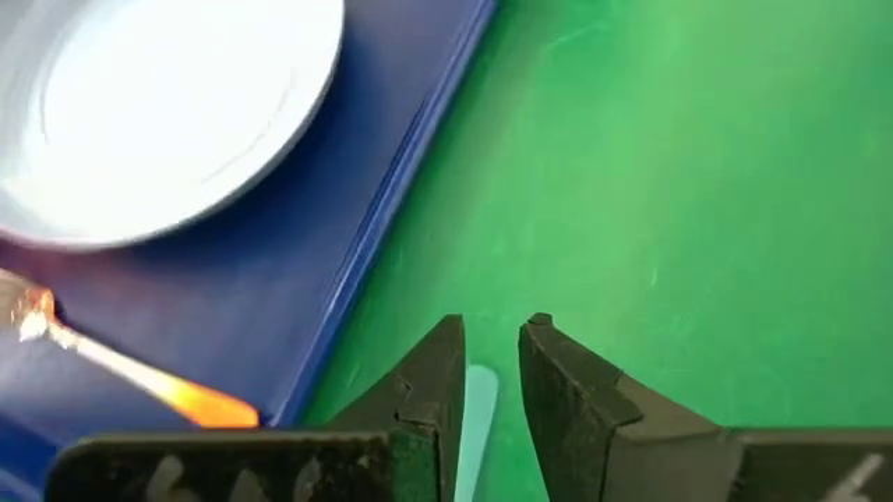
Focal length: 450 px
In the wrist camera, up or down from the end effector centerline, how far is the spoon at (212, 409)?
0.094m down in the tool frame.

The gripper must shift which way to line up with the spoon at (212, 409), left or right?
Left, I think.

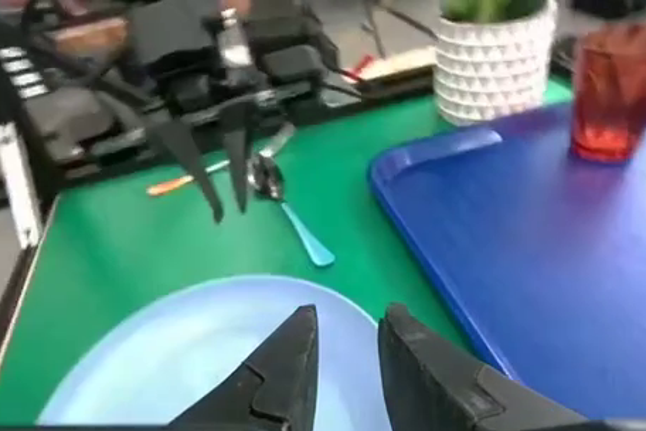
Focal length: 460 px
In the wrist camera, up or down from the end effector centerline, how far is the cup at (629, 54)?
0.080m up in the tool frame.

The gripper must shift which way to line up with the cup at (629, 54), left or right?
Right, I think.

